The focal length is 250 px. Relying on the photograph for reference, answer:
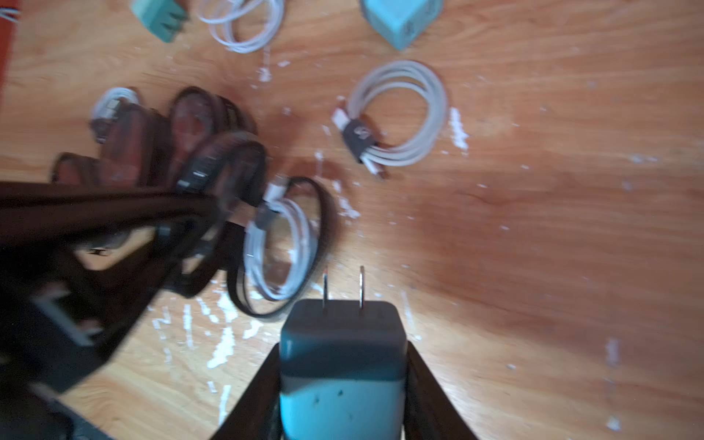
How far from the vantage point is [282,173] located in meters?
0.210

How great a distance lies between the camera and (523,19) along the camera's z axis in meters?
0.161

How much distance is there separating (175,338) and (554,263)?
304mm

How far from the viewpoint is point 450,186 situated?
0.539 feet

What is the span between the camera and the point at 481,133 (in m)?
0.162

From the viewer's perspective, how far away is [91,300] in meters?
0.095

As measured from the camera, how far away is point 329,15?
214mm

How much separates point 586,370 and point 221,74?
351 mm

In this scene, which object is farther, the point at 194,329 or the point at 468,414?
the point at 194,329

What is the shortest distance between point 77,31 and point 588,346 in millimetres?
662

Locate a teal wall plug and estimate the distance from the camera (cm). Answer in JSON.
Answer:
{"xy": [343, 404], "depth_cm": 7.2}

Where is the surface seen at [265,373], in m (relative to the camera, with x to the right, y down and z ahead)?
(-0.024, 0.046, 0.076)

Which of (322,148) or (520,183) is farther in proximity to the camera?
(322,148)

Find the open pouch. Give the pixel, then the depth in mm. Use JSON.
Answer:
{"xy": [282, 244], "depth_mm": 203}

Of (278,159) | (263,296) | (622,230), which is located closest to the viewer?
(622,230)

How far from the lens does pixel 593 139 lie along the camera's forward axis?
141 mm

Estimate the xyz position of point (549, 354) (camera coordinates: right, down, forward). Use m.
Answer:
(0.115, 0.073, 0.137)

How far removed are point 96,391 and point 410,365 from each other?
0.361 m

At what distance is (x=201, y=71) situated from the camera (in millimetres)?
260
